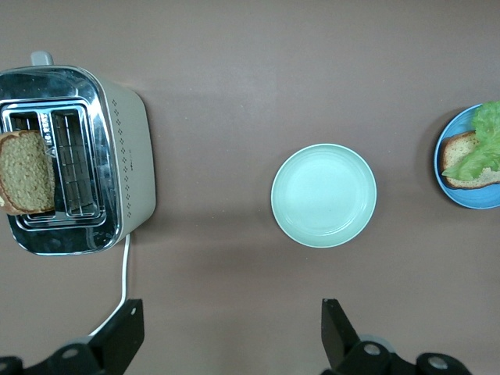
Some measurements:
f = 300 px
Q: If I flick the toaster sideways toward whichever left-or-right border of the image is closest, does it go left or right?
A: Left
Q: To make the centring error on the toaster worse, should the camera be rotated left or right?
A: Right
